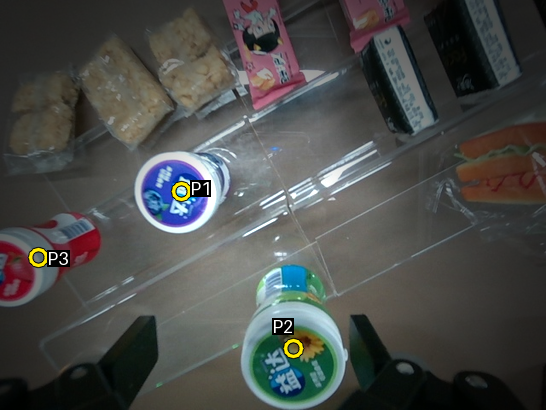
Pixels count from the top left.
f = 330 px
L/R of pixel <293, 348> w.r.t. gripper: Right
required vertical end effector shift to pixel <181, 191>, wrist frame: 2 inches up
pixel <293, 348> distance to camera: 7 inches
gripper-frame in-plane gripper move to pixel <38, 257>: 6 inches left / 0 inches up
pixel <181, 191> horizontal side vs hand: Left
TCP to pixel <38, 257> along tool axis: 3 inches
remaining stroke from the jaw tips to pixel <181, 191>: 3 inches
